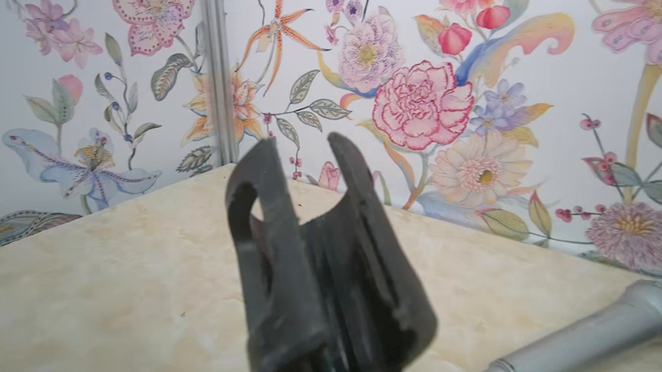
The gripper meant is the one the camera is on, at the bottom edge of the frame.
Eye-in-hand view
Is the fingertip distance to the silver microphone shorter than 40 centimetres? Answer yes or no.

Yes

